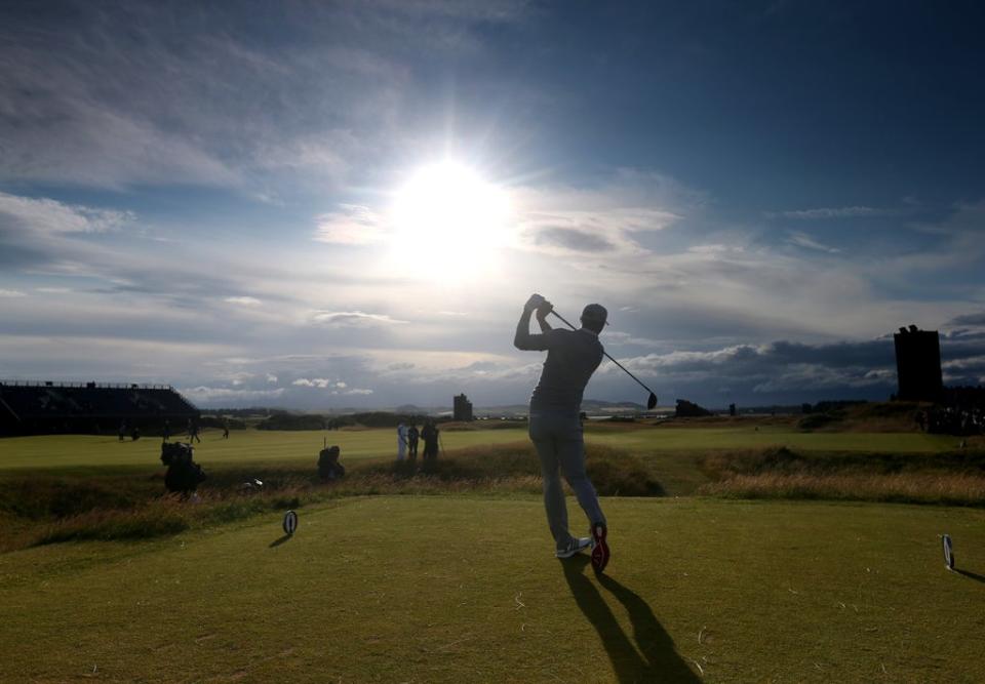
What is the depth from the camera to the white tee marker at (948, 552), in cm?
649.6
